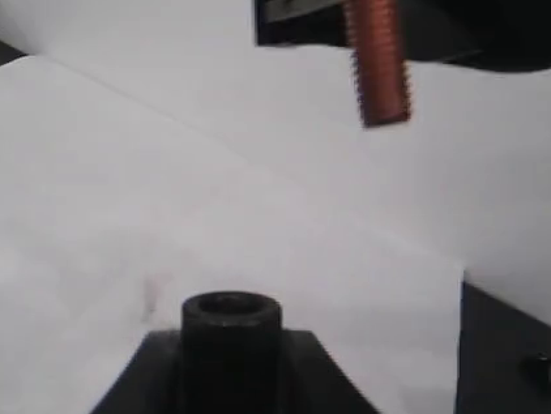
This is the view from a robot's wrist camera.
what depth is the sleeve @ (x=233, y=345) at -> Around 0.10 meters.
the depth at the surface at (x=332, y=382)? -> Around 0.10 meters.
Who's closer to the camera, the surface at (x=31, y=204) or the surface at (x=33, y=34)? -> The surface at (x=31, y=204).
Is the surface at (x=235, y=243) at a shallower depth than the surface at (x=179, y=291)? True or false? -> False.
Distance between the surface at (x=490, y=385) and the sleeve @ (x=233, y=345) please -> Around 0.55 meters.
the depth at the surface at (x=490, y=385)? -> Around 0.60 meters.
